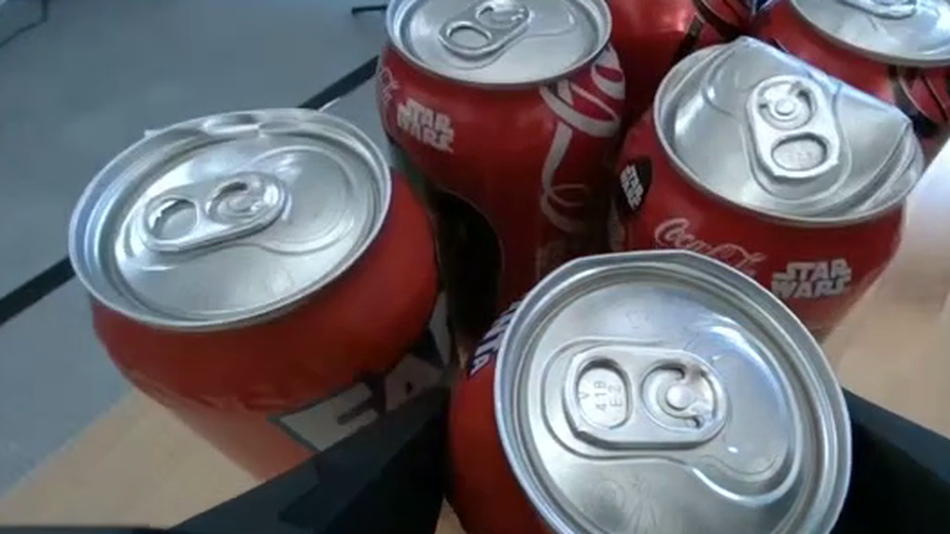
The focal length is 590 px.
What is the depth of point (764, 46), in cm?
12.8
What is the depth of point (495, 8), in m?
0.143
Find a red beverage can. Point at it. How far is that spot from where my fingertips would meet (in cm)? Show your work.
Where the fingertips would meet: pixel (613, 411), depth ≈ 11.0 cm
Red beverage can: pixel (652, 437), depth ≈ 7.9 cm
Forward = object depth − fingertip depth = 7.9 − 11.0 = -3.1 cm
Right of the fingertips ≈ 0.3 cm
Down from the fingertips ≈ -0.2 cm
Straight-line distance = √(forward² + right² + down²) = √((-3.1)² + 0.3² + (-0.2)²) = 3.1 cm
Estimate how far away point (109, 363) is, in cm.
128.7
